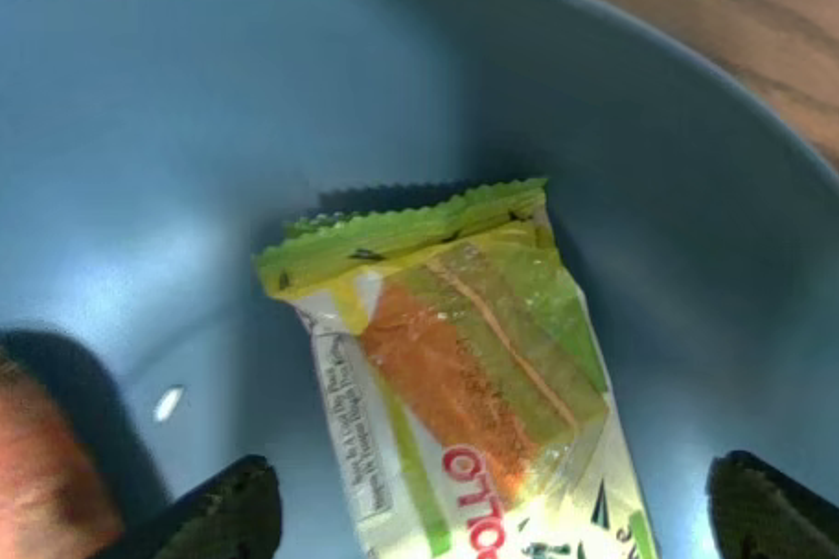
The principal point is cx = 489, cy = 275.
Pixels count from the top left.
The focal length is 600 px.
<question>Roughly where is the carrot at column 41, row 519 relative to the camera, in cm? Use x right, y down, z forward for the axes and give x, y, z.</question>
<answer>(-7.7, 4.2, 10.1)</answer>
